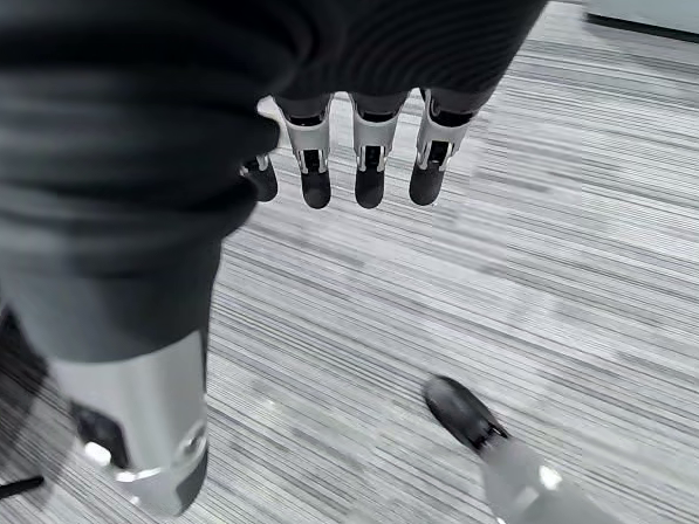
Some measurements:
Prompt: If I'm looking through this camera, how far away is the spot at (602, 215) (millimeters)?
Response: Approximately 636 mm.

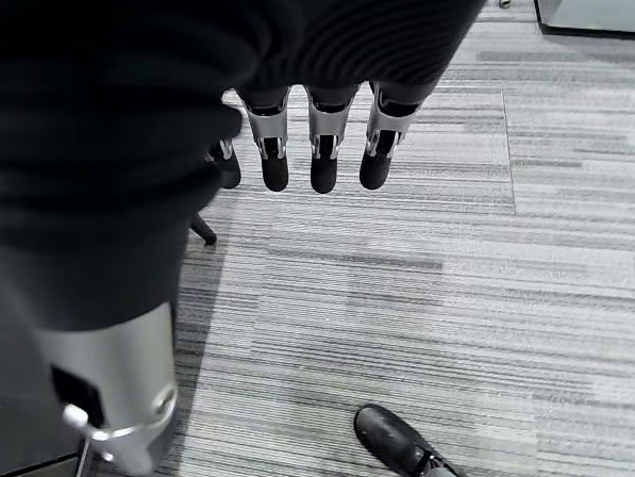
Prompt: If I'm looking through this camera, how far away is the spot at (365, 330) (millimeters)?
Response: Approximately 584 mm.

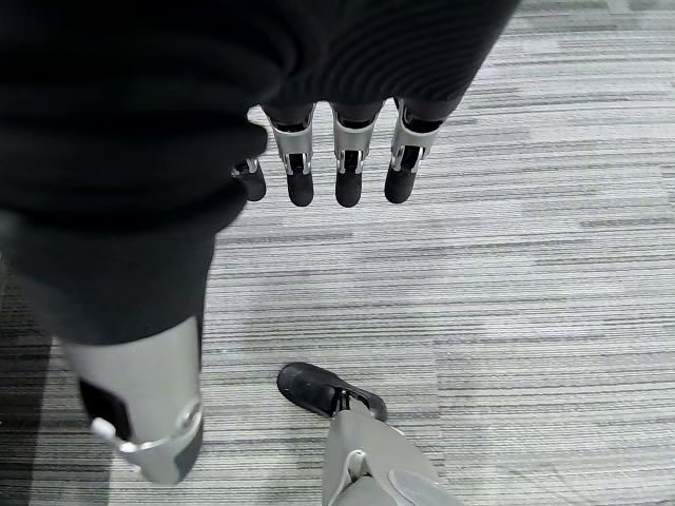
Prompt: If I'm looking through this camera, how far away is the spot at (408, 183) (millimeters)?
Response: Approximately 178 mm.

